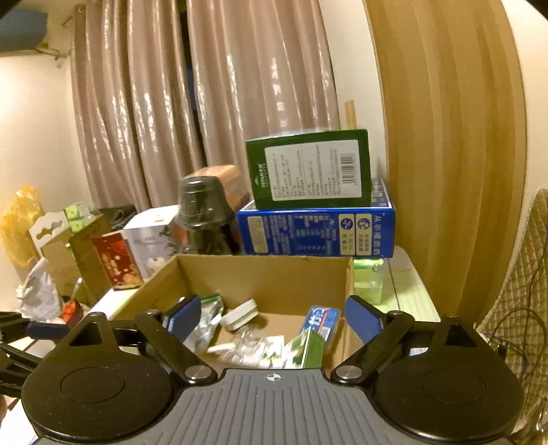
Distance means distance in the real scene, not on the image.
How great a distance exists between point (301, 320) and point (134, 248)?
0.41 metres

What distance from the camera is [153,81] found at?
4.081 feet

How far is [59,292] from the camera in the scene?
94.8 cm

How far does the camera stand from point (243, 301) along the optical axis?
0.48 metres

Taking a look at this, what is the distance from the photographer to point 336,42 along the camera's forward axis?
0.85 m

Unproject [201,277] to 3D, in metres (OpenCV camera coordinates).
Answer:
(-0.140, 0.080, 0.481)

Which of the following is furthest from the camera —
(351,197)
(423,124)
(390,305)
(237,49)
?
(237,49)

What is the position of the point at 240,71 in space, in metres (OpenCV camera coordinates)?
(-0.181, -0.910, 1.195)

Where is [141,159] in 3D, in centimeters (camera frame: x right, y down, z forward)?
(-85.0, -49.3, 144.8)

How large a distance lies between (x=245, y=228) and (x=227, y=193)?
3.00 inches

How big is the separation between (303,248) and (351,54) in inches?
27.03

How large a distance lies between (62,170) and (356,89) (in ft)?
6.43

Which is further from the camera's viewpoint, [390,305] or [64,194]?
[64,194]

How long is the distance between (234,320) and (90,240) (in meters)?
1.11

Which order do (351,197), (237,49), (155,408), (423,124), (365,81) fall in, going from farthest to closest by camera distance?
1. (237,49)
2. (365,81)
3. (423,124)
4. (351,197)
5. (155,408)

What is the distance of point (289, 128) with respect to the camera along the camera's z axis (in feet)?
4.23

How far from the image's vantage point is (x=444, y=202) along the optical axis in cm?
56.1

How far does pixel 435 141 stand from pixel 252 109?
41.44 inches

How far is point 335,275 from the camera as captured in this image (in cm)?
39.7

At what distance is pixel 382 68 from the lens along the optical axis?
1.488 ft

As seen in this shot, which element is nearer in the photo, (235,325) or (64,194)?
(235,325)

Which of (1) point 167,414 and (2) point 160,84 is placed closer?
(1) point 167,414

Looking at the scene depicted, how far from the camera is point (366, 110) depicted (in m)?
0.65
